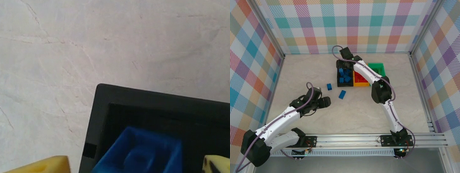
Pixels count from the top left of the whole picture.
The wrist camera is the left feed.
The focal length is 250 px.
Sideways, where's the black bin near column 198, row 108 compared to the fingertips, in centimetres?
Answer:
3.0 cm to the right
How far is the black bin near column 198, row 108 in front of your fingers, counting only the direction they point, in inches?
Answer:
around 1.2 in
